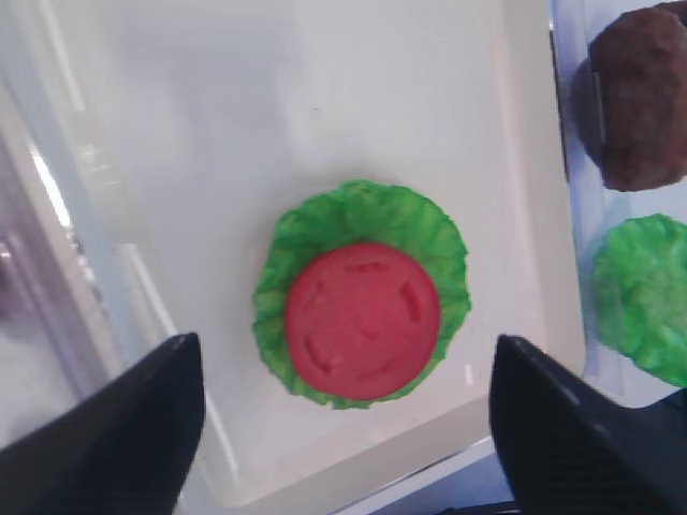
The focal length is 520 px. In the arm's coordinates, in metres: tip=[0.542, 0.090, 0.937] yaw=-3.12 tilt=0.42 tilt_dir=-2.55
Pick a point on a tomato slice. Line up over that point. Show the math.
Tomato slice: at (363, 313)
Where the gripper would land: (236, 248)
Error right in the image ≈ 0.056 m
Error up in the image ≈ -0.033 m
Image right, in the arm's axes = (cos(yaw), sin(yaw)) = (cos(-3.12), sin(-3.12)) = (-1.000, -0.022)
Image up, in the arm's axes = (-sin(yaw), cos(yaw)) = (0.022, -1.000)
Move = error right · image right + error up · image up = 0.056 · (-1.000, -0.022) + (-0.033) · (0.022, -1.000) = (-0.057, 0.032) m
Goal = tip + move = (0.542, 0.090) + (-0.057, 0.032) = (0.485, 0.122) m
Length of the move = √((-0.057)² + 0.032²) = 0.065 m
Lined up before the move (within 0.02 m)? 0.065 ≥ 0.02, so no
